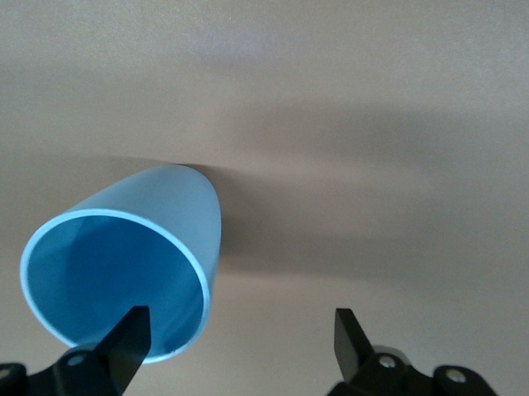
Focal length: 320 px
- left or right of the gripper, the light-blue cup @ [105, 268]?
- left
